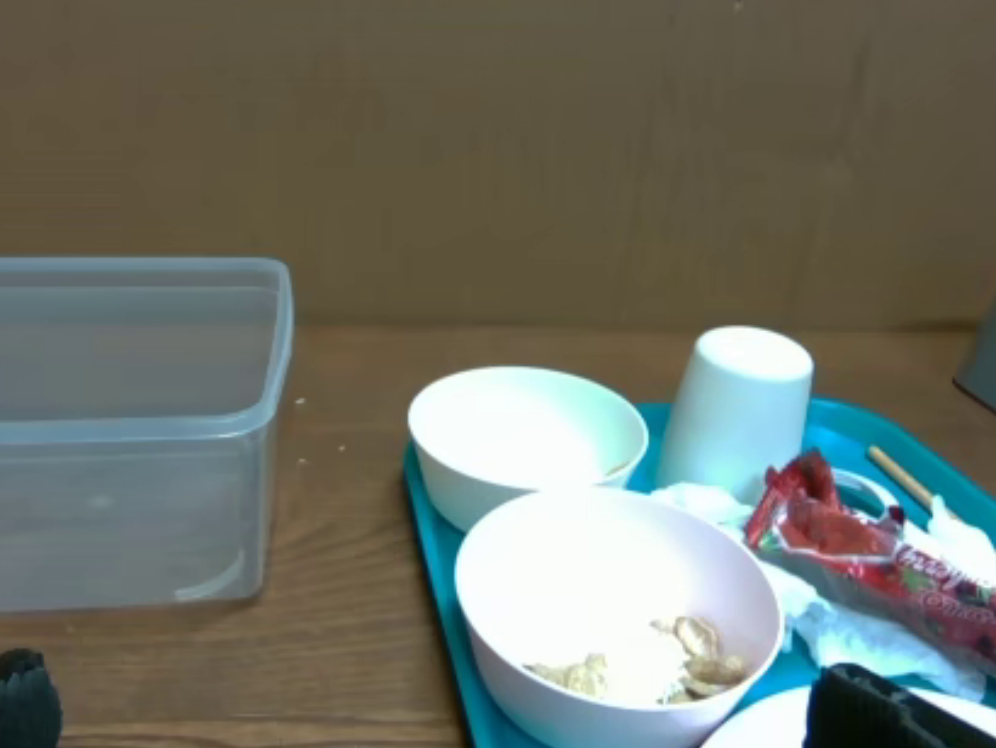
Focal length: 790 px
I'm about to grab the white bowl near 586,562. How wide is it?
11.3 cm
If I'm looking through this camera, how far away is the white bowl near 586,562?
34.2 cm
